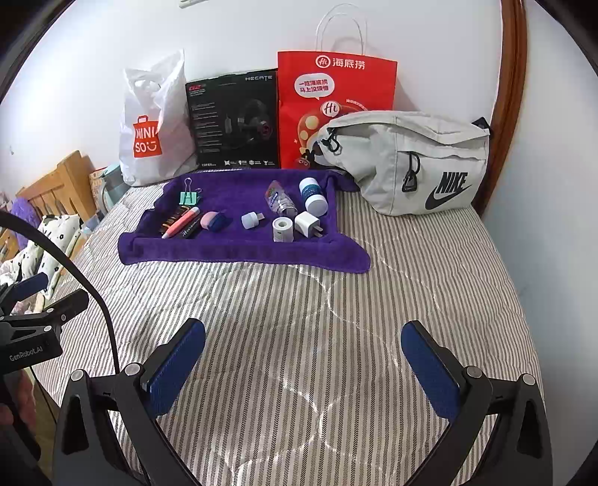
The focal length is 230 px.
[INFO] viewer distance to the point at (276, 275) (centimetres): 30.5
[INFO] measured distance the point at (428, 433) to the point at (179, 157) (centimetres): 67.9
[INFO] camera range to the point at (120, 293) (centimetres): 27.6
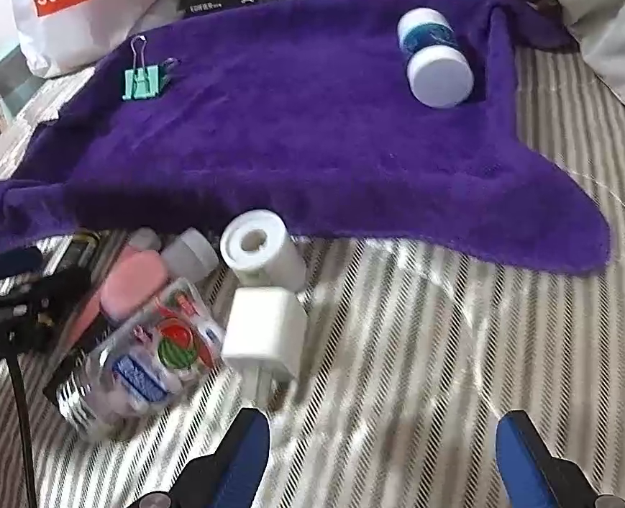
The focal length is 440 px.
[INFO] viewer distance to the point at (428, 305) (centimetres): 17.7
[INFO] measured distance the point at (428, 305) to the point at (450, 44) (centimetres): 15.7
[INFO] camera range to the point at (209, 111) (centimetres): 29.7
